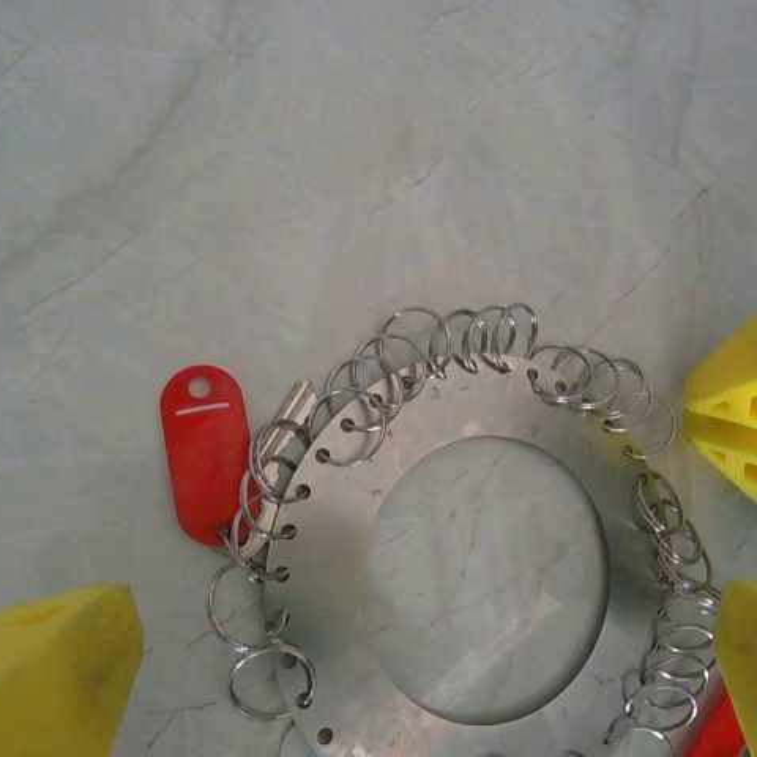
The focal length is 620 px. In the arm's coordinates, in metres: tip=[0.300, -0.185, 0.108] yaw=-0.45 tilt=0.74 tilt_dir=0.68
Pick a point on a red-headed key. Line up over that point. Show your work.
Red-headed key: pixel (204, 418)
Where the gripper would land: (308, 565)
Gap right in the image: about -0.030 m
Gap up in the image: about 0.040 m
Image right, in the arm's axes = (cos(yaw), sin(yaw)) = (cos(-0.45), sin(-0.45)) = (0.900, -0.435)
Image up, in the arm's axes = (-sin(yaw), cos(yaw)) = (0.435, 0.900)
Move = gap right * image right + gap up * image up = -0.030 * (0.900, -0.435) + 0.040 * (0.435, 0.900) = (-0.010, 0.049) m
Goal = tip + move = (0.300, -0.185) + (-0.010, 0.049) = (0.290, -0.136) m
Distance to move = sqrt((-0.010)^2 + 0.049^2) = 0.050 m
Lined up already (within 0.02 m)? 0.050 >= 0.02, so no
